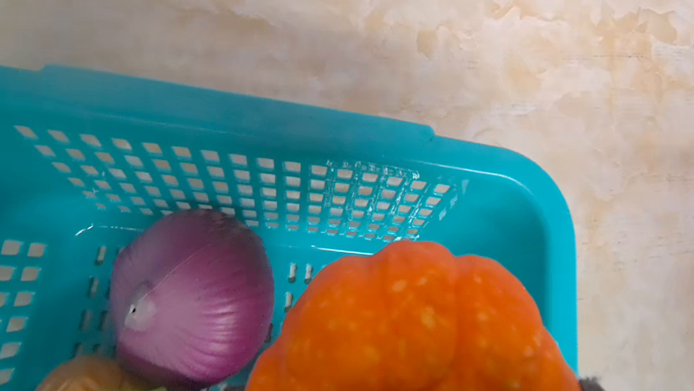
Input: I'm about to grab the purple onion located at (193, 289). How wide is it, in millimeters? Format: JSON
Output: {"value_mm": 68}
Input: I'd like the distance from the camera to the wrinkled orange pumpkin located at (413, 371). In millimeters, please. Format: JSON
Output: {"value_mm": 73}
Input: Find the depth of the purple onion located at (193, 289). In millimeters, please. Format: JSON
Output: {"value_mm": 177}
